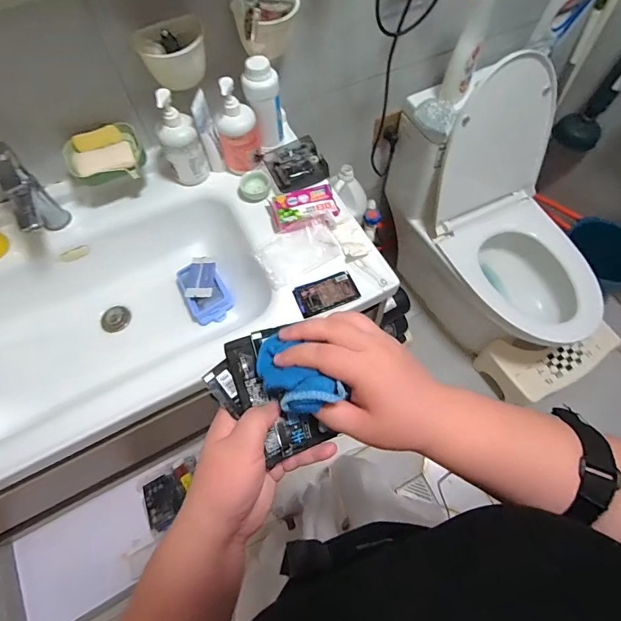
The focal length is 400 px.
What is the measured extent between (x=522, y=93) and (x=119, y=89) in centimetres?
94.7

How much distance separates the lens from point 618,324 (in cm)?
152.6

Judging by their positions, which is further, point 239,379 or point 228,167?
point 228,167

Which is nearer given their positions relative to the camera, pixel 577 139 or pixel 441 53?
pixel 441 53

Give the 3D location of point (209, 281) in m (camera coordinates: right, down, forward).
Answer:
(-0.204, -0.060, 0.808)

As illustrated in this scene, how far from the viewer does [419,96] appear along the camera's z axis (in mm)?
973

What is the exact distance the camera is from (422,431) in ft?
0.96

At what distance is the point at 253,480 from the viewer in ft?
0.92

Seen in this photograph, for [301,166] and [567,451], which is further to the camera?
[301,166]

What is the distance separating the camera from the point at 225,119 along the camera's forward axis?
0.70 metres

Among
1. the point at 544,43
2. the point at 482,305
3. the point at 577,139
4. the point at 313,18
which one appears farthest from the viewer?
the point at 577,139

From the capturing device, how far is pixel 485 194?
49.49 inches

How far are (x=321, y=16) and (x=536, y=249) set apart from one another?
34.60 inches

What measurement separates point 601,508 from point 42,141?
95.5cm

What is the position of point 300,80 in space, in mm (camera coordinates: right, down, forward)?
(-21, -494, 824)

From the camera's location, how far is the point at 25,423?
0.73 meters

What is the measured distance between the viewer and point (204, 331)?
0.92m

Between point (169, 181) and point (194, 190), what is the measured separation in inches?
2.09

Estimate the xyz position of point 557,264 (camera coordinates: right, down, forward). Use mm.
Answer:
(726, -137, 1150)

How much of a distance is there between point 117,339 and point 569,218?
5.067 ft

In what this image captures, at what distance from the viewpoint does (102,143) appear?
72.6 centimetres

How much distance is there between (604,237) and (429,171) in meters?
0.81

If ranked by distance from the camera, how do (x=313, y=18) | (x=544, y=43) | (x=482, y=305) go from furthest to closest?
(x=482, y=305), (x=544, y=43), (x=313, y=18)
